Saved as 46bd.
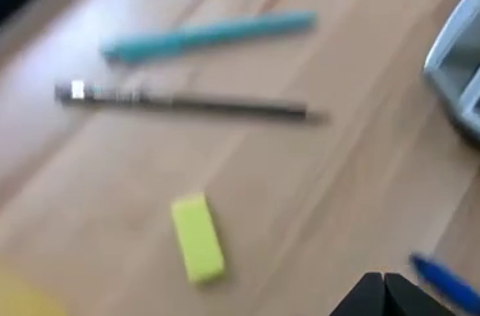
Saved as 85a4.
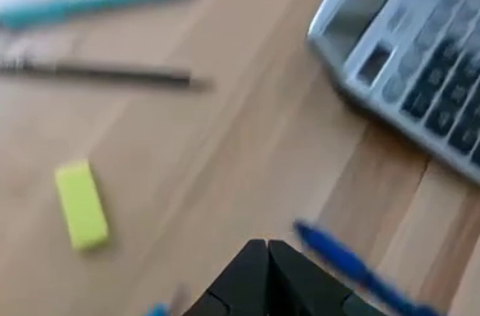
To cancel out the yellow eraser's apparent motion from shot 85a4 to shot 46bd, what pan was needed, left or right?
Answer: Right
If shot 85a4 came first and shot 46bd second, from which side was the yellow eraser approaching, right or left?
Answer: Left
